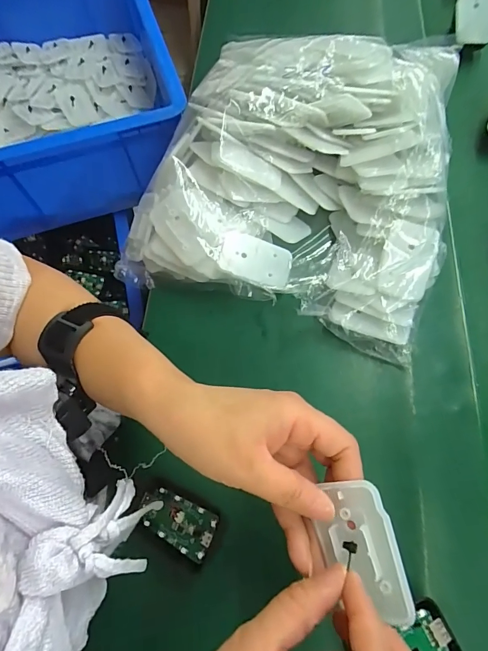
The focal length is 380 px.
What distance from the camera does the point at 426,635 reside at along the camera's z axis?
0.24 meters

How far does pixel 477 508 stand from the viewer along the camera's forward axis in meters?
0.28

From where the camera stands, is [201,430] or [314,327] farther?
[314,327]

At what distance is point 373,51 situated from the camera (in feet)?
1.24

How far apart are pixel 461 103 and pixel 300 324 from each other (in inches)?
13.44

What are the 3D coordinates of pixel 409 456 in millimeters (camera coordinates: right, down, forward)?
(133, 105, 306)

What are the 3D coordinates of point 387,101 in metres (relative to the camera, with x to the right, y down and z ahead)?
(0.135, -0.211, 0.360)

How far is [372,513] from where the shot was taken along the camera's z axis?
0.20 meters

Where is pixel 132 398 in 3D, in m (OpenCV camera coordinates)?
(-0.064, 0.042, 0.219)

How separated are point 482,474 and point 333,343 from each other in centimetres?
15.2

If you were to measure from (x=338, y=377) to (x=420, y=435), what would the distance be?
79 mm

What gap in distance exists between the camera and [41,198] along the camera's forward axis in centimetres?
50.2

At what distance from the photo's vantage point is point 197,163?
383 mm

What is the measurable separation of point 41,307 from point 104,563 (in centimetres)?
18.2

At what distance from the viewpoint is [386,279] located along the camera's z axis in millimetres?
321

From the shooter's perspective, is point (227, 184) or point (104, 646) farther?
point (227, 184)

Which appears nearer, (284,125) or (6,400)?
(6,400)

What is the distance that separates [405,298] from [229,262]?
0.16 meters

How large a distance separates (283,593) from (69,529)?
111 mm

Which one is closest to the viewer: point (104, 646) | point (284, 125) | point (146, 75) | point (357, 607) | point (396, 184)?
point (357, 607)

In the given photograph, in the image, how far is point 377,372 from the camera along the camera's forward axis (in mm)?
335

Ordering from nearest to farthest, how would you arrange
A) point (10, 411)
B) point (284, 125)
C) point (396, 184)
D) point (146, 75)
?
point (10, 411), point (396, 184), point (284, 125), point (146, 75)

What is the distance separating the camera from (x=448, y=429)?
309mm
